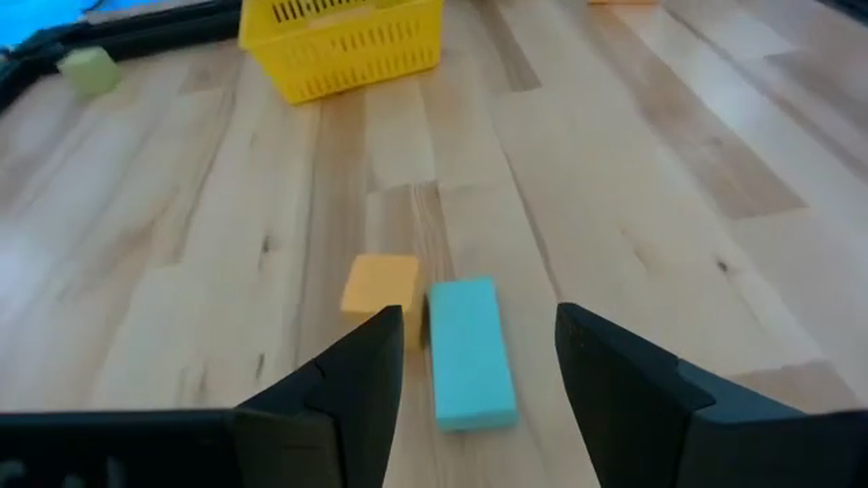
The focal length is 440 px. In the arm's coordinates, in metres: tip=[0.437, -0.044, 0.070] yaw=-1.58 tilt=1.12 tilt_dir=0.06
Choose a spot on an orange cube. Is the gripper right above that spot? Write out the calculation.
Orange cube: pixel (377, 288)
Going straight down, the gripper lands at: (493, 430)
Offset right in the image ~ -0.041 m
Offset up in the image ~ 0.051 m
Image right, in the arm's axes = (cos(yaw), sin(yaw)) = (cos(-1.58), sin(-1.58)) = (-0.009, -1.000)
Image up, in the arm's axes = (-sin(yaw), cos(yaw)) = (1.000, -0.009)
Move = offset right * image right + offset up * image up = -0.041 * (-0.009, -1.000) + 0.051 * (1.000, -0.009) = (0.051, 0.041) m
Target = tip + move = (0.437, -0.044) + (0.051, 0.041) = (0.488, -0.003) m
Distance to move = sqrt(0.051**2 + 0.041**2) = 0.065 m
Lined up (within 0.02 m)? 0.065 >= 0.02, so no
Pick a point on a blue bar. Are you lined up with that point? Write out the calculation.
Blue bar: pixel (471, 354)
Going straight down, the gripper lands at: (493, 430)
Offset right in the image ~ -0.006 m
Offset up in the image ~ 0.026 m
Image right, in the arm's axes = (cos(yaw), sin(yaw)) = (cos(-1.58), sin(-1.58)) = (-0.009, -1.000)
Image up, in the arm's axes = (-sin(yaw), cos(yaw)) = (1.000, -0.009)
Move = offset right * image right + offset up * image up = -0.006 * (-0.009, -1.000) + 0.026 * (1.000, -0.009) = (0.026, 0.006) m
Target = tip + move = (0.437, -0.044) + (0.026, 0.006) = (0.463, -0.038) m
Distance to move = sqrt(0.026**2 + 0.006**2) = 0.027 m
Lined up (within 0.02 m)? 0.027 >= 0.02, so no
